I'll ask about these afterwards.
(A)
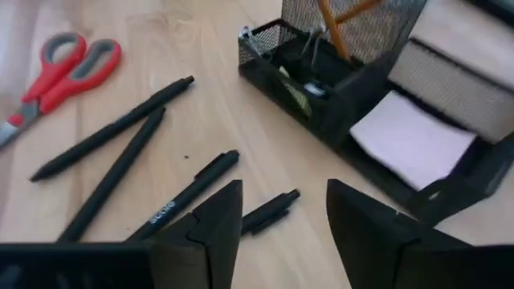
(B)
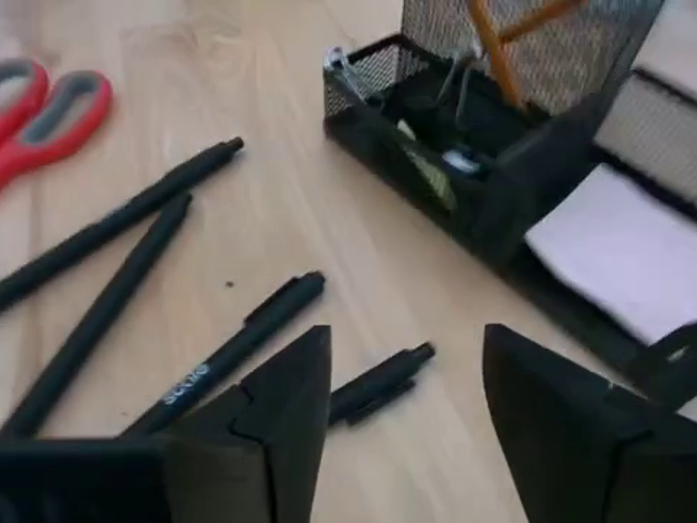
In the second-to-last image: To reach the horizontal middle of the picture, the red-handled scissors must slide right.
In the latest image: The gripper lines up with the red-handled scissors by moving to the left.
